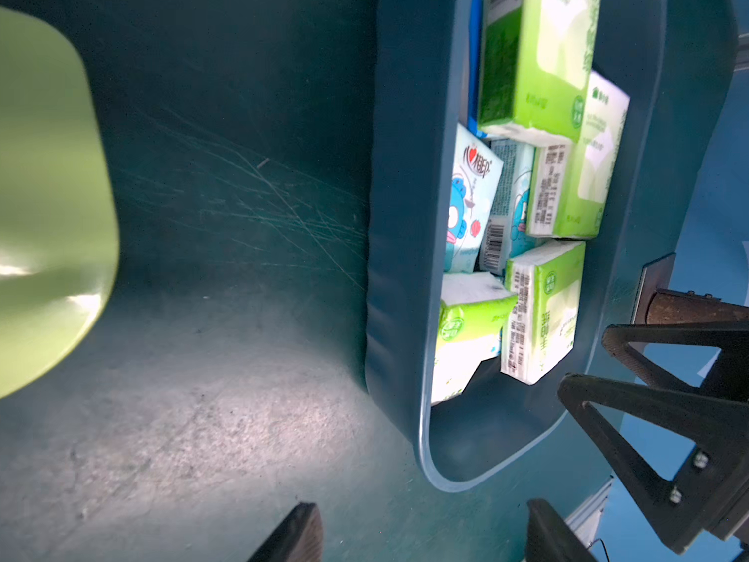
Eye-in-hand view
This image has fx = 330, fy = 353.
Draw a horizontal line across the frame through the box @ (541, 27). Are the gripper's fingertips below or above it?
In the frame, the gripper's fingertips are below the box @ (541, 27).

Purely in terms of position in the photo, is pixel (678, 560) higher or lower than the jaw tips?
Pixel (678, 560) is lower in the photo.

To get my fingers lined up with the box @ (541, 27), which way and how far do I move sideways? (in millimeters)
Around 47 millimeters to the right.

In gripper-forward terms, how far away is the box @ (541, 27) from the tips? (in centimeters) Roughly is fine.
10 centimeters or so.

